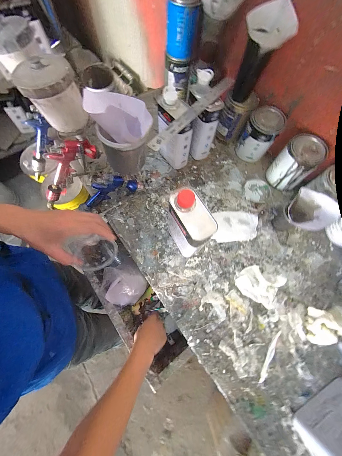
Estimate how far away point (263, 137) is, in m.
0.52
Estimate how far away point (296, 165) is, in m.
0.47
